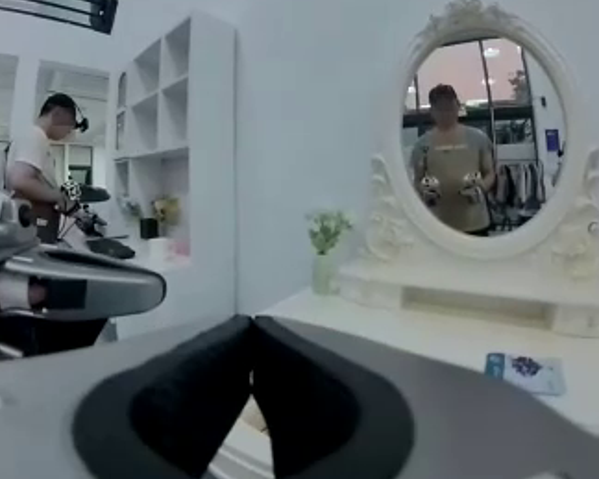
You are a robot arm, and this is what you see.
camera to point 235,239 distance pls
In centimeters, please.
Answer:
That's 134.1 cm.
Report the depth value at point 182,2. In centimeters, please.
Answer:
Estimated at 132.8 cm.
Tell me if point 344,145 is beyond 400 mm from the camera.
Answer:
Yes
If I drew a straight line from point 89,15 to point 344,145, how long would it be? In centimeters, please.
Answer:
roughly 365.2 cm
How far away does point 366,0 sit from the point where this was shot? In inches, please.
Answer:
29.9 in or so.
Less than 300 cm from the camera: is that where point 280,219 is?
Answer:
Yes
